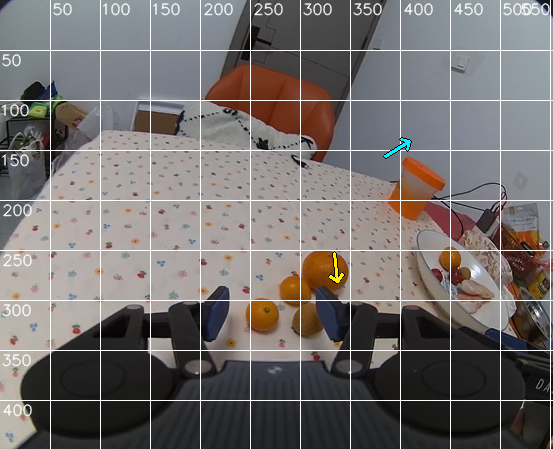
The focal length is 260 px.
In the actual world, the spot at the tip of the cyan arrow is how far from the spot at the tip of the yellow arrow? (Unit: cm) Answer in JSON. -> {"result_cm": 122.4}
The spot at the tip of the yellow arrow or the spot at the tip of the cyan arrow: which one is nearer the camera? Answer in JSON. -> {"result": "spot at the tip of the yellow arrow"}
